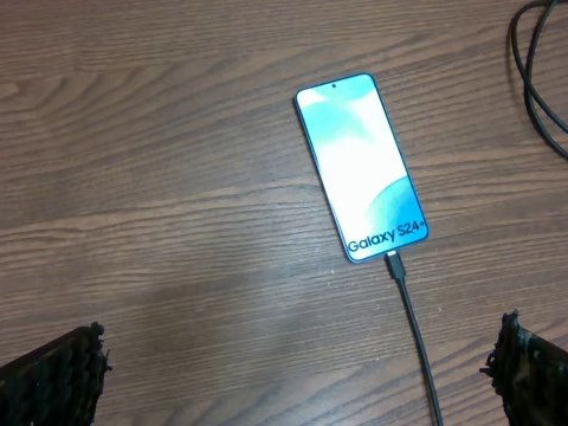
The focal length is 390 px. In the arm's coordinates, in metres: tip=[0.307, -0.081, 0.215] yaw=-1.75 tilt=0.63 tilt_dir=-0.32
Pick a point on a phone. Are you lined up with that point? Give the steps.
Phone: at (366, 179)
Where the gripper would land if lowered vertically: (257, 300)
Offset right in the image: about 0.090 m
Offset up in the image: about 0.103 m
Image right, in the arm's axes = (cos(yaw), sin(yaw)) = (cos(-1.75), sin(-1.75)) = (-0.178, -0.984)
Image up, in the arm's axes = (-sin(yaw), cos(yaw)) = (0.984, -0.178)
Move = offset right * image right + offset up * image up = 0.090 * (-0.178, -0.984) + 0.103 * (0.984, -0.178) = (0.085, -0.107) m
New position = tip + move = (0.307, -0.081) + (0.085, -0.107) = (0.392, -0.188) m
Distance to move = sqrt(0.085^2 + (-0.107)^2) = 0.137 m
Lined up (within 0.02 m)? 0.137 >= 0.02, so no
